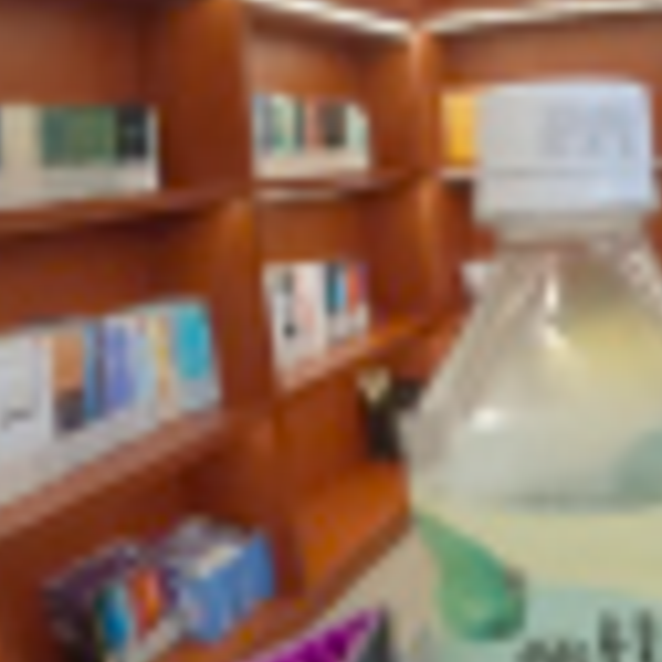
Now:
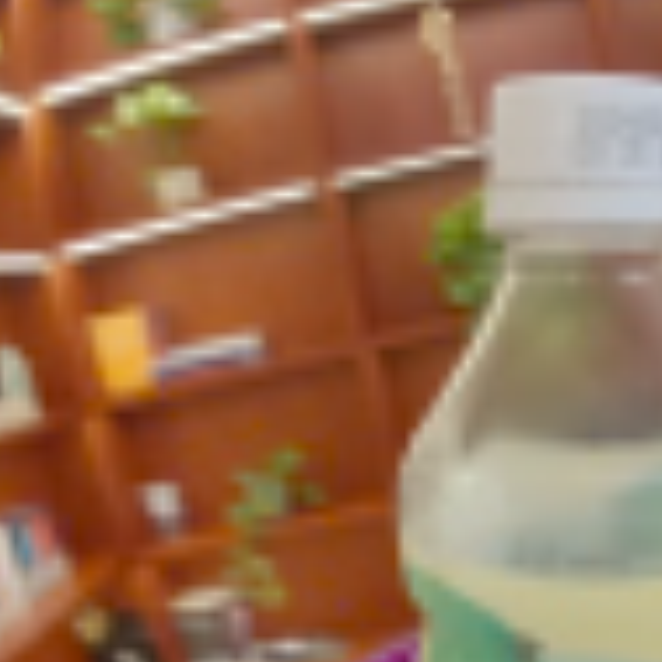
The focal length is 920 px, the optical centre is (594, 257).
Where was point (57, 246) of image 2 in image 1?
[422, 18]
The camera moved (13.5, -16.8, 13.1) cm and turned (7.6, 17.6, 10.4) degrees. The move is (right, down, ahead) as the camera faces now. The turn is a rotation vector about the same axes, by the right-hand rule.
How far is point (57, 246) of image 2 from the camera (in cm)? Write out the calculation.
Match in image 1: (422, 18)
Lens distortion: too large to triangulate
Estimated depth ≈ 222.8 cm
